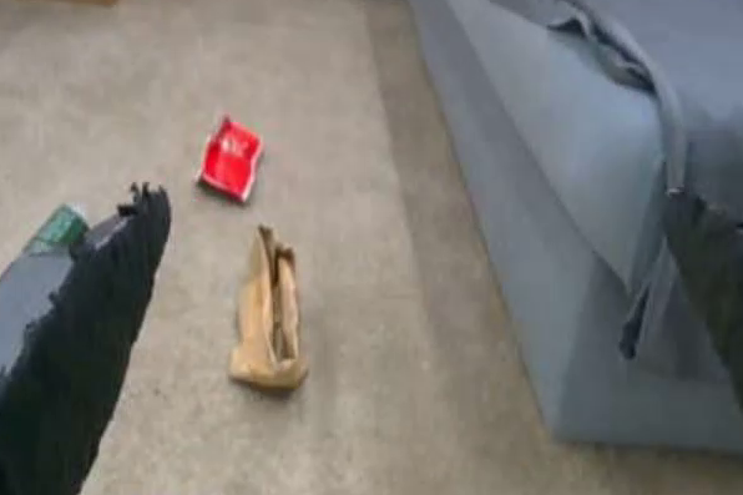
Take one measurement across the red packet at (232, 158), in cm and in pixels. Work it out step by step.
Real size ≈ 8.6 cm
Edges: (205, 146), (256, 169)
Apparent size = √((256 − 205)² + (169 − 146)²) = 56 px
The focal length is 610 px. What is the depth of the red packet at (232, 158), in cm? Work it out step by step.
Distance = focal length × real size ÷ apparent size = 610 × 8.6 ÷ 56 = 93.7 cm
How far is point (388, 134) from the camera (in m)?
1.168
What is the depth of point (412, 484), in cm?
58.5
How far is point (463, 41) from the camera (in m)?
1.054
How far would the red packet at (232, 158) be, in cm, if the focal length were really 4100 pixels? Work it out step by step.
Distance = focal length × real size ÷ apparent size = 4100 × 8.6 ÷ 56 = 629.6 cm
